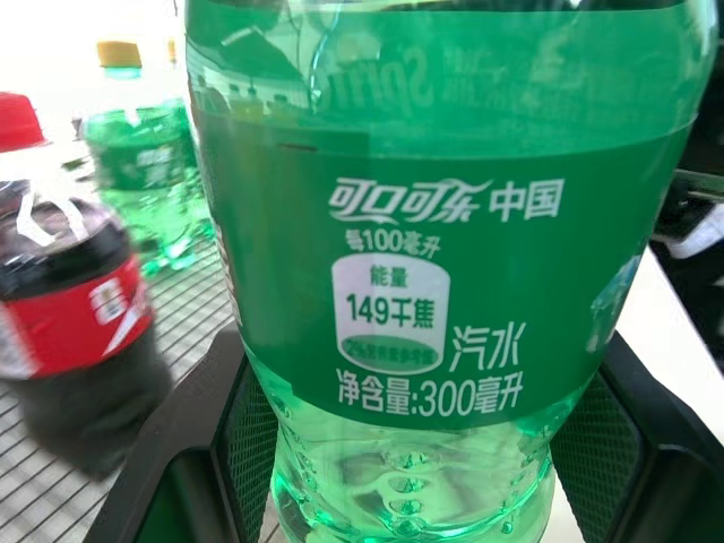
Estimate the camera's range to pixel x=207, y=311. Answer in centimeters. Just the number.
30.4
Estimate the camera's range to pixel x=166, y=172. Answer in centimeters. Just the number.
30.6
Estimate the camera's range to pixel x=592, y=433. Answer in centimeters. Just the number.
6.9
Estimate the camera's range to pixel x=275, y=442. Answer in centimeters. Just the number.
7.9
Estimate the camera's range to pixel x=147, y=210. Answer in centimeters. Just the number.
30.6
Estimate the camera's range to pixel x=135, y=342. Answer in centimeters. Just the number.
18.4
